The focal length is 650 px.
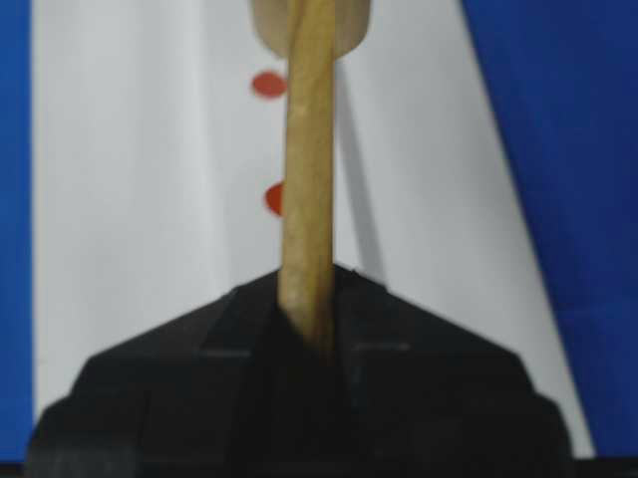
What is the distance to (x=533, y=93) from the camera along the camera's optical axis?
13.99 inches

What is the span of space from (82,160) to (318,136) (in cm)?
22.9

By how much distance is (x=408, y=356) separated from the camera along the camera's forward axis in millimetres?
81

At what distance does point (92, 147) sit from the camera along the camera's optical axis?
32.9 cm

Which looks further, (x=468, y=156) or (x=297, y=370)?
(x=468, y=156)

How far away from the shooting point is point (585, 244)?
31.6cm

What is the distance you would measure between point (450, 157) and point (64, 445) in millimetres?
295

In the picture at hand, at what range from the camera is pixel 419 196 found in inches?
12.88

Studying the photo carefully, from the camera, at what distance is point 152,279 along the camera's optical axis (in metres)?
0.303

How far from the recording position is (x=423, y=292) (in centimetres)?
30.6

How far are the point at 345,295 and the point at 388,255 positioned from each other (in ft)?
0.650

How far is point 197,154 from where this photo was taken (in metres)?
0.330

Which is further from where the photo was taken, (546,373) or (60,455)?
(546,373)

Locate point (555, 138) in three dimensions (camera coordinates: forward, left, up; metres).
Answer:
(0.343, -0.127, 0.058)

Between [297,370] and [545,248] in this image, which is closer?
[297,370]

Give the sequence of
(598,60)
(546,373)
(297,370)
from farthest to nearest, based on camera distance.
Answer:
(598,60) > (546,373) > (297,370)

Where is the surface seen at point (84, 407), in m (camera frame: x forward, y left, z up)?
(0.071, 0.025, -0.017)

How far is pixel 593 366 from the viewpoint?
0.962 feet

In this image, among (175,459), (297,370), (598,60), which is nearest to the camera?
(175,459)

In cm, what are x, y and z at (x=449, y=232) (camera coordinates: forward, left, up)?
(32.0, -6.6, 0.8)

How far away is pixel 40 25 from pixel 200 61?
0.336 ft

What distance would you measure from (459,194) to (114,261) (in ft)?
0.566

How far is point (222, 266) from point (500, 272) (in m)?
0.133
